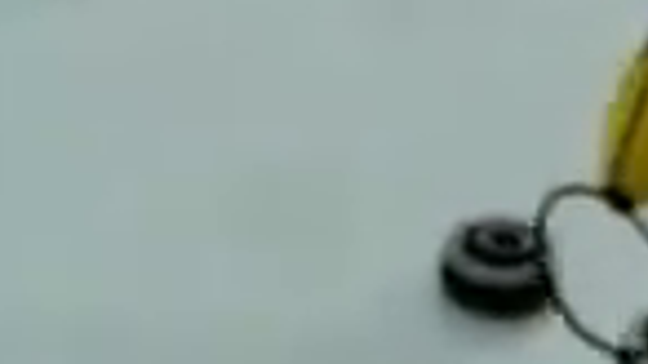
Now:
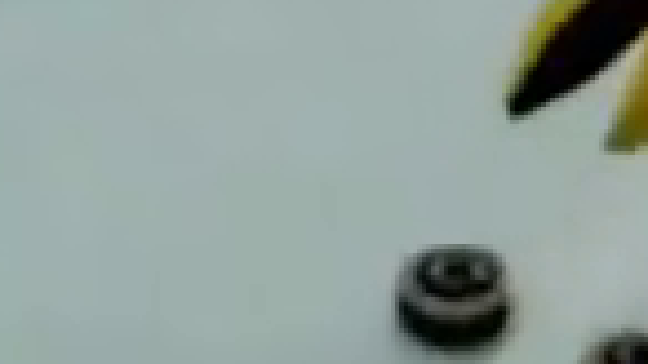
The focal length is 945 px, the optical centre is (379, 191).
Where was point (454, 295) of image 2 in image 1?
[501, 262]
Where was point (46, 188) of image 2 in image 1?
[99, 141]
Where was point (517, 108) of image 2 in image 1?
moved
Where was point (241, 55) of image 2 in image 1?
[303, 41]
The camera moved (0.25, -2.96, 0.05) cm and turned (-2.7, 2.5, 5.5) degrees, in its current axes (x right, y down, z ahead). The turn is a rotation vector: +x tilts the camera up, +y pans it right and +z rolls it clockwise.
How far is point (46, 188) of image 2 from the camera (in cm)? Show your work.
In image 1: (99, 141)
Lens distortion: too large to triangulate
Estimated depth ≈ 43.9 cm
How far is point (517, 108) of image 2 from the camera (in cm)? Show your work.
In image 1: it moved, so can't triangulate
Estimated depth ≈ 30.0 cm
